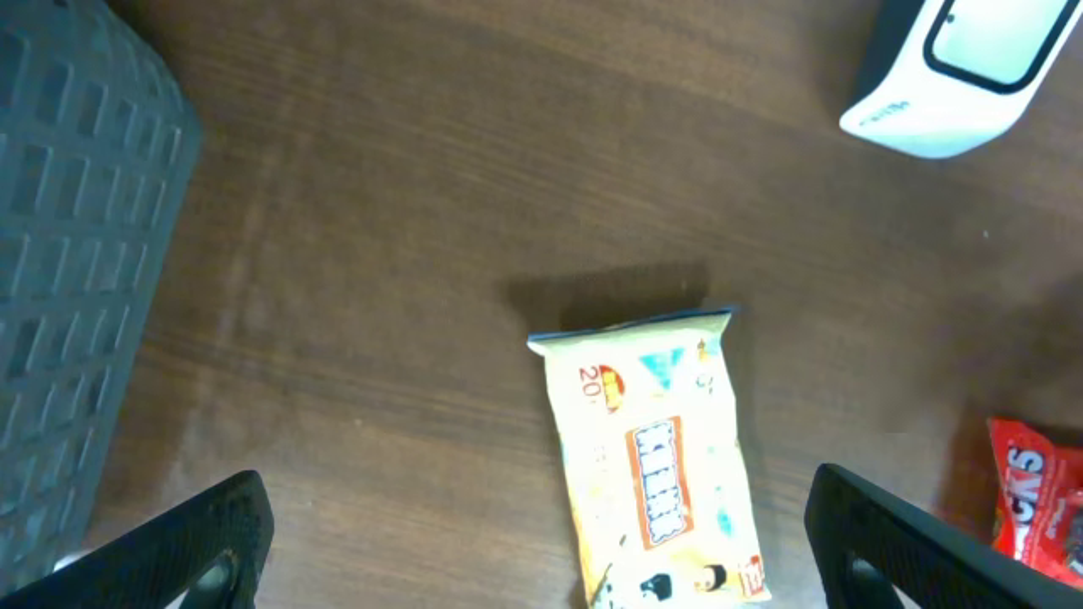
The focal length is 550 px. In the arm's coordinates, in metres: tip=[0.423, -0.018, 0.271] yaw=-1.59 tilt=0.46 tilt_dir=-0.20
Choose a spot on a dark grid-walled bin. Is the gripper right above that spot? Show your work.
Dark grid-walled bin: pixel (98, 126)
Spot straight below the gripper: (504, 351)
Offset right in the picture ~ -0.183 m
Offset up in the picture ~ 0.110 m
Picture right, in the arm's axes = (cos(yaw), sin(yaw)) = (cos(-1.59), sin(-1.59)) = (-0.019, -1.000)
Picture up, in the arm's axes = (-sin(yaw), cos(yaw)) = (1.000, -0.019)
Move = offset right * picture right + offset up * picture up = -0.183 * (-0.019, -1.000) + 0.110 * (1.000, -0.019) = (0.113, 0.181) m
Goal = tip + move = (0.423, -0.018) + (0.113, 0.181) = (0.536, 0.163) m
Distance to move = sqrt(0.113**2 + 0.181**2) = 0.213 m
Lined up (within 0.02 m)? 0.213 >= 0.02, so no
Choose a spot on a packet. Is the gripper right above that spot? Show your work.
Packet: pixel (637, 379)
Spot straight below the gripper: (504, 351)
Offset right in the picture ~ 0.082 m
Offset up in the picture ~ -0.013 m
Picture right, in the arm's axes = (cos(yaw), sin(yaw)) = (cos(-1.59), sin(-1.59)) = (-0.019, -1.000)
Picture up, in the arm's axes = (-sin(yaw), cos(yaw)) = (1.000, -0.019)
Move = offset right * picture right + offset up * picture up = 0.082 * (-0.019, -1.000) + (-0.013) * (1.000, -0.019) = (-0.015, -0.082) m
Goal = tip + move = (0.423, -0.018) + (-0.015, -0.082) = (0.408, -0.100) m
Distance to move = sqrt((-0.015)**2 + (-0.082)**2) = 0.083 m
Lined up (within 0.02 m)? 0.083 >= 0.02, so no
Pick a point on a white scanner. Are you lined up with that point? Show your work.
White scanner: pixel (960, 56)
Spot straight below the gripper: (504, 351)
Offset right in the picture ~ 0.271 m
Offset up in the picture ~ 0.188 m
Picture right, in the arm's axes = (cos(yaw), sin(yaw)) = (cos(-1.59), sin(-1.59)) = (-0.019, -1.000)
Picture up, in the arm's axes = (-sin(yaw), cos(yaw)) = (1.000, -0.019)
Move = offset right * picture right + offset up * picture up = 0.271 * (-0.019, -1.000) + 0.188 * (1.000, -0.019) = (0.183, -0.275) m
Goal = tip + move = (0.423, -0.018) + (0.183, -0.275) = (0.606, -0.293) m
Distance to move = sqrt(0.183**2 + (-0.275)**2) = 0.330 m
Lined up (within 0.02 m)? 0.330 >= 0.02, so no
